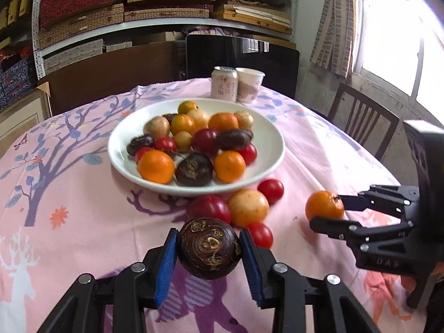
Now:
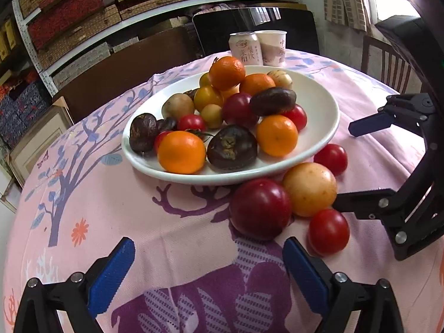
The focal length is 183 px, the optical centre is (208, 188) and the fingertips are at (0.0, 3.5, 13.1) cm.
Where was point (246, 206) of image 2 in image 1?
[199, 214]
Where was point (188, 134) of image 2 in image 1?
[163, 154]
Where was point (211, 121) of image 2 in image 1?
[182, 145]
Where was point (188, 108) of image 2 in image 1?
[165, 131]
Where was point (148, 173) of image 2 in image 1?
[129, 178]
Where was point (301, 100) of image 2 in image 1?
[257, 139]
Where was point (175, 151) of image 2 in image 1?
[152, 166]
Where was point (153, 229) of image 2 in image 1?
[126, 222]
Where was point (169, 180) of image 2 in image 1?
[144, 186]
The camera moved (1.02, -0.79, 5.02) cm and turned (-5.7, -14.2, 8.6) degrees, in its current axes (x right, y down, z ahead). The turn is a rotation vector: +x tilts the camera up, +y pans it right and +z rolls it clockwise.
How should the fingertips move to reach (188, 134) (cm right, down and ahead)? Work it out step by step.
Same point in image 1: (163, 154)
Lens distortion: too large to triangulate
Depth ≈ 14.1 cm
Right of the camera ≈ -1.6 cm
Down from the camera ≈ -4.3 cm
Offset = (right, down, depth) - fingertips = (-1.6, -4.3, 14.1) - (0.0, 3.5, 13.1) = (-1.6, -7.8, 1.0) cm
Between the fingers? no
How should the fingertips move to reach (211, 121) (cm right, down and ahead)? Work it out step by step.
Same point in image 1: (182, 145)
Lens distortion: small
With the camera's turn undone = (182, 145) rotated by (5.7, 14.2, -8.6) degrees = (220, 127)
Shift in x = 220 - 211 = 9 px, too small to triangulate
Depth ≈ 18.6 cm
Right of the camera ≈ 0.3 cm
Down from the camera ≈ -7.2 cm
Offset = (right, down, depth) - fingertips = (0.3, -7.2, 18.6) - (0.0, 3.5, 13.1) = (0.3, -10.7, 5.5) cm
Between the fingers? no
